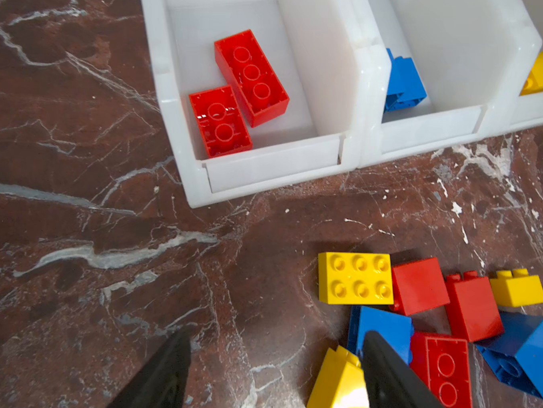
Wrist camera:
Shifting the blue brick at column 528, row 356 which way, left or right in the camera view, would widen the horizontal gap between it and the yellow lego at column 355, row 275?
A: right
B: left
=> A
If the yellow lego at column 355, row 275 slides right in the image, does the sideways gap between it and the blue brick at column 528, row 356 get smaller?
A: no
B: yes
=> B
